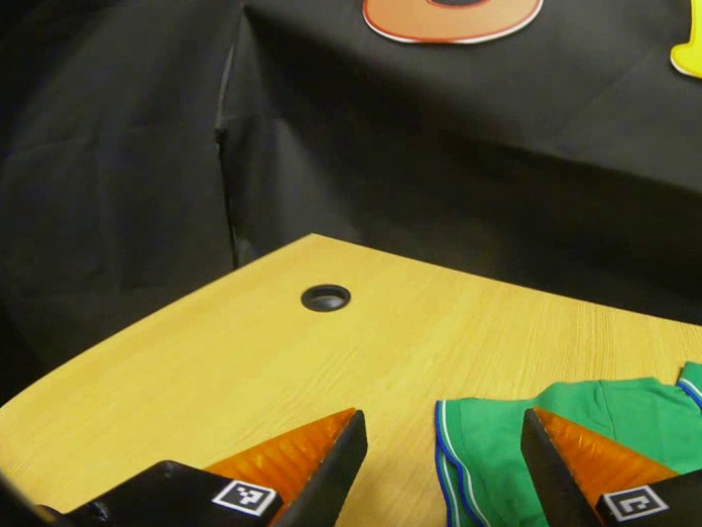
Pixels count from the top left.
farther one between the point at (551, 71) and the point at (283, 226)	point at (283, 226)
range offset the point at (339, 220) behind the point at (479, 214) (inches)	7
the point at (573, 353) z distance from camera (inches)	9
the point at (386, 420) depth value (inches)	8
